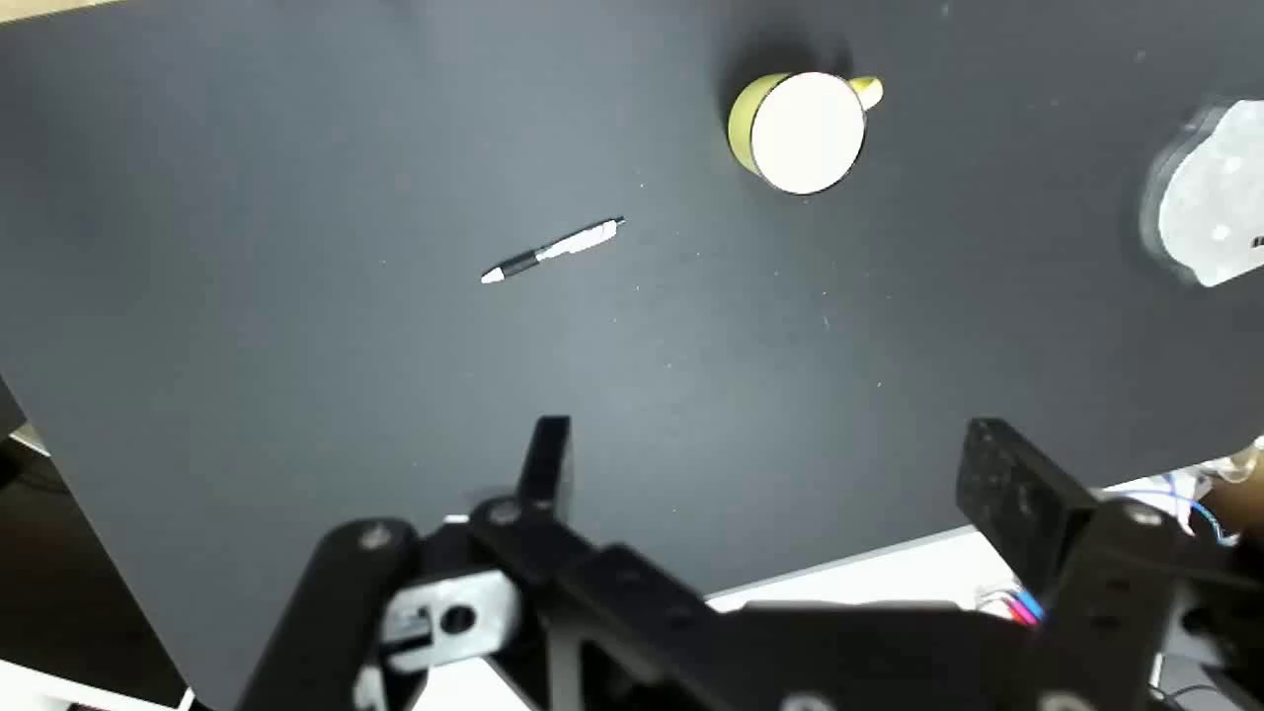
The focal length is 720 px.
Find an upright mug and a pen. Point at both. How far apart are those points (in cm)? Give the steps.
Upright mug: at (805, 133), depth ~ 57.5 cm
Pen: at (560, 245), depth ~ 66.5 cm
Difference across the image ~ 21.7 cm
Depth difference = 66.5 - 57.5 = 9.0 cm
Total distance = sqrt(difference across the image**2 + depth difference**2) = sqrt(21.7**2 + 9.0**2) = 23.5 cm
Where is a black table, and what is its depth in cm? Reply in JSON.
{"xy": [297, 375], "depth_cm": 67.2}
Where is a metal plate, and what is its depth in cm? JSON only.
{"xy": [1220, 198], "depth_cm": 75.5}
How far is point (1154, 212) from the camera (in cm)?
76.2
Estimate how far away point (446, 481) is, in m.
0.74
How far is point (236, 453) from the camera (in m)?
0.69
